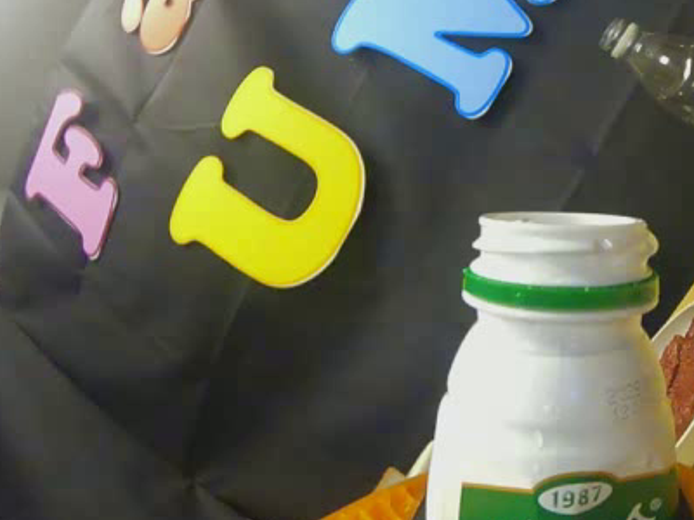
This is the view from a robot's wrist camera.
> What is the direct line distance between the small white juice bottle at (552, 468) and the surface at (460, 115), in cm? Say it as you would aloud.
sixty-four centimetres
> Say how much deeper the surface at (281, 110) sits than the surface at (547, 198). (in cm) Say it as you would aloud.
thirteen centimetres
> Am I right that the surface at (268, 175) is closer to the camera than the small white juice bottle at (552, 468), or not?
nope
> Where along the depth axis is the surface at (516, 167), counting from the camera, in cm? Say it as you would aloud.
sixty-five centimetres
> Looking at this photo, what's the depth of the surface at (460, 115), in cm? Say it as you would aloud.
sixty-seven centimetres
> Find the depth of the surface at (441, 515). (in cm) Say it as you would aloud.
ten centimetres
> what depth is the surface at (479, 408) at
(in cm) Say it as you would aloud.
ten centimetres
